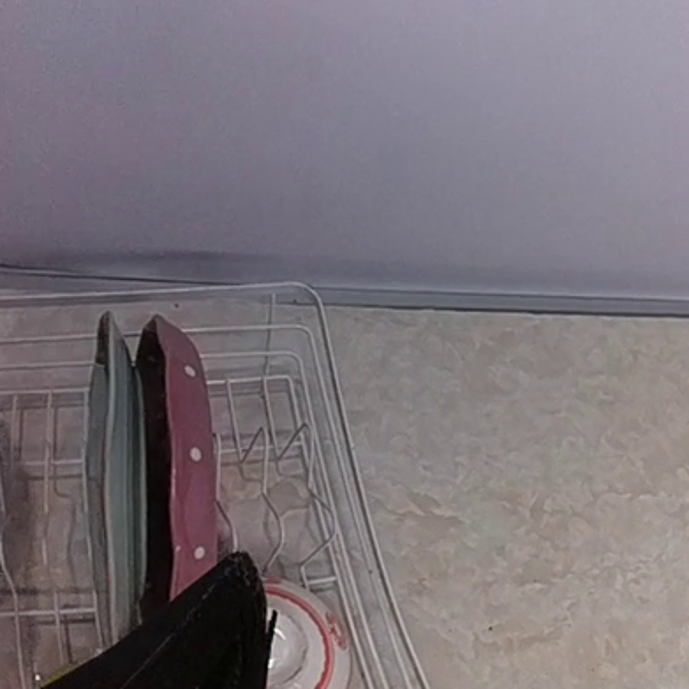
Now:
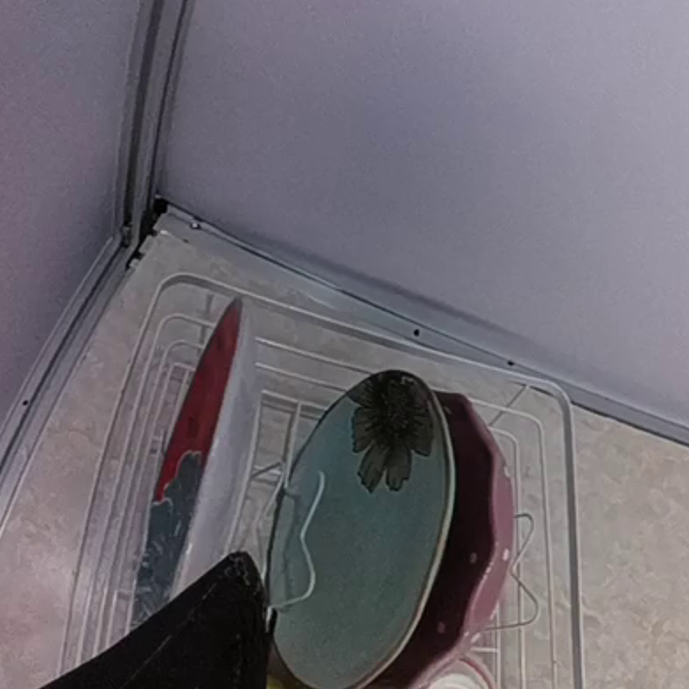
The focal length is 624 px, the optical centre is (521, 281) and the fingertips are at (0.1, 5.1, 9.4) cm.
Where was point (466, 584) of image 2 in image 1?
[163, 495]
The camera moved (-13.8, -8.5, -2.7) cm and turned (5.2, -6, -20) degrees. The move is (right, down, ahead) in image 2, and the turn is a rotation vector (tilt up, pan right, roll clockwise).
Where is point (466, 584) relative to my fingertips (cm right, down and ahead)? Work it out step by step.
Same point in image 1: (163, 495)
Lens distortion: too large to triangulate
Depth ~ 27.7 cm
Right of the camera ~ -2.7 cm
Down from the camera ~ 14.6 cm
Offset = (right, down, depth) - fingertips = (-2.7, 14.6, 27.7) - (0.1, 5.1, 9.4) = (-2.8, 9.5, 18.3) cm
Between the fingers? no
